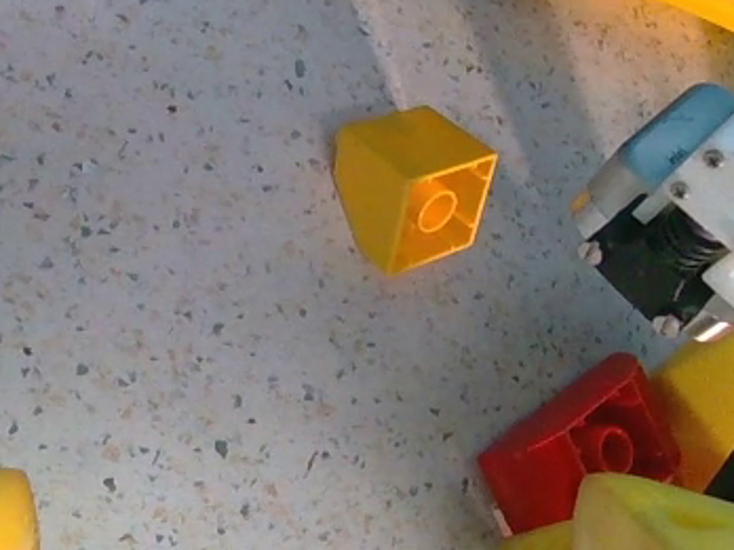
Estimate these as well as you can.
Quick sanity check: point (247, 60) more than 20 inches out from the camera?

No.

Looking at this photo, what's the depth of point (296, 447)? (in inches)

8.3 inches.

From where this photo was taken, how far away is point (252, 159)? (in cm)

21.6 centimeters.

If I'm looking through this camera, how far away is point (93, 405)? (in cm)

18.5 centimeters.

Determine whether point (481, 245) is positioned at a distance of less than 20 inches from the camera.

Yes.

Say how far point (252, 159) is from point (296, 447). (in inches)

3.0 inches.

